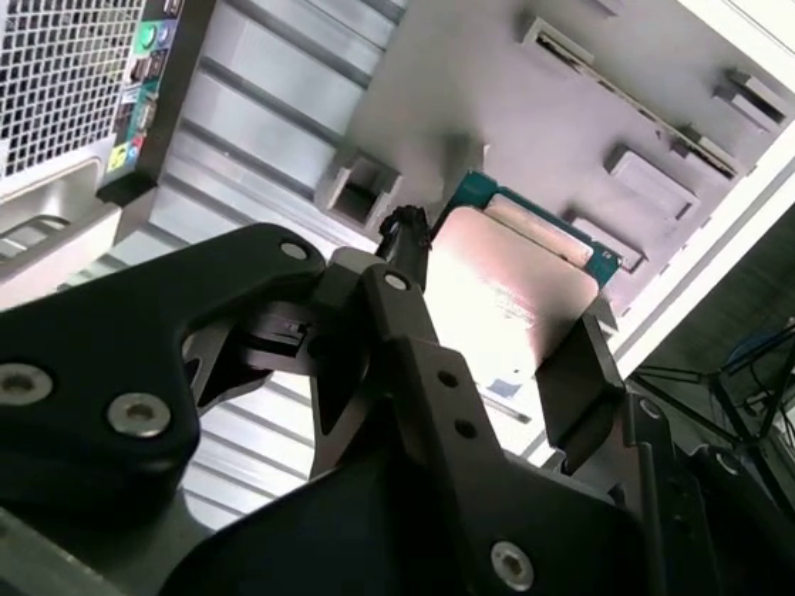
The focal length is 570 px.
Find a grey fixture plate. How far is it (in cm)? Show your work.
Position in the image: (457, 73)
Endpoints: (397, 31), (726, 194)
Apparent span = sqrt((726 - 397)^2 + (194 - 31)^2) = 367 px
Actual span: about 21.7 cm
Distance from the camera = focal length * actual span / apparent span = 570 * 21.7 / 367 = 33.7 cm
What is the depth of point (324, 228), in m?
0.374
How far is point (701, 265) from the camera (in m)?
0.379
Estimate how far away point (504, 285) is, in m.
0.144
